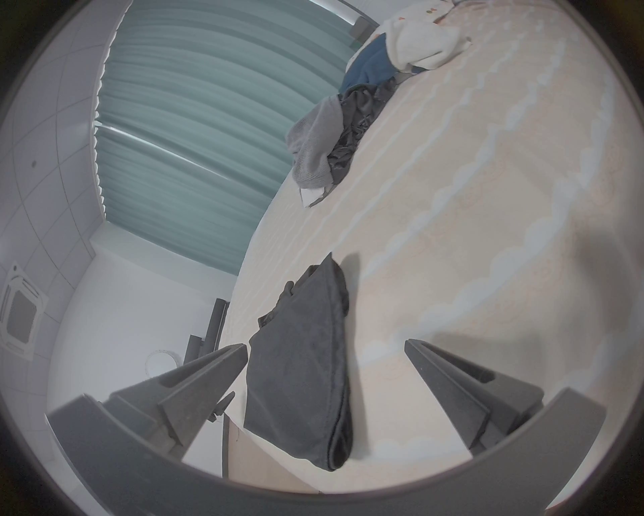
Of the point at (431, 145) and the point at (468, 341), is the latter farther from the camera? (yes/no)
Answer:
No.
Of the point at (352, 258) and the point at (327, 169), is the latter farther from the camera? (yes/no)
Answer:
Yes.
Of the point at (217, 211) and the point at (298, 195), is the latter farther from the camera? (yes/no)
Answer:
No.
Camera-to-point at (263, 178) range? Report lengths in inches.
Answer:
61.9 inches.
The point at (298, 195) is how far from the point at (468, 341)? Report lengths in inches.
Answer:
24.0 inches.
